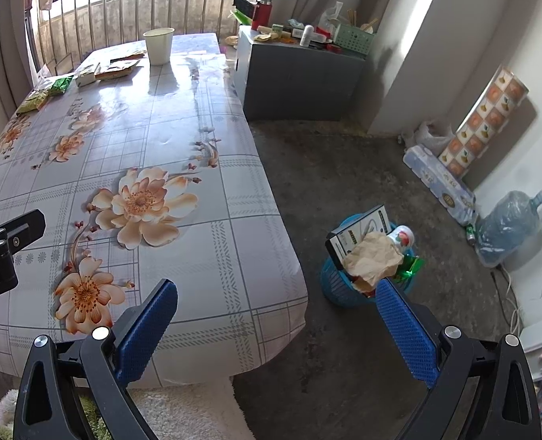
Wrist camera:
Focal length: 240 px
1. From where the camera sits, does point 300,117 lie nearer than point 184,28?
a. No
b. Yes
b
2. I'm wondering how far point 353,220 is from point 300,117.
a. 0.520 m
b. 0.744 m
b
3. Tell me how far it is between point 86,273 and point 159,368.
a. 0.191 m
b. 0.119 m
b
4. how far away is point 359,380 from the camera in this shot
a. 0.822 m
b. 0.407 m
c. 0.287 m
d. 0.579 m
d
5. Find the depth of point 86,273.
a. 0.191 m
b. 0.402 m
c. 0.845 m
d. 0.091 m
a
